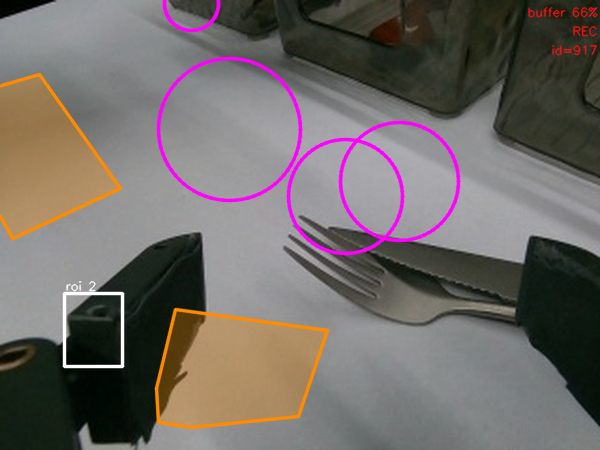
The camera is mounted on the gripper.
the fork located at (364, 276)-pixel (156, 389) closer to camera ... pixel (156, 389)
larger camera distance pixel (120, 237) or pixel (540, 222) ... pixel (120, 237)
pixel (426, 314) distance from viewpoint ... 5.8 inches
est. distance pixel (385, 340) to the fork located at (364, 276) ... 1.0 inches
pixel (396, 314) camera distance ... 5.8 inches
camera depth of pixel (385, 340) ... 5.7 inches
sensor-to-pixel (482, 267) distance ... 5.9 inches
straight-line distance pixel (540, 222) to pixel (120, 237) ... 7.6 inches
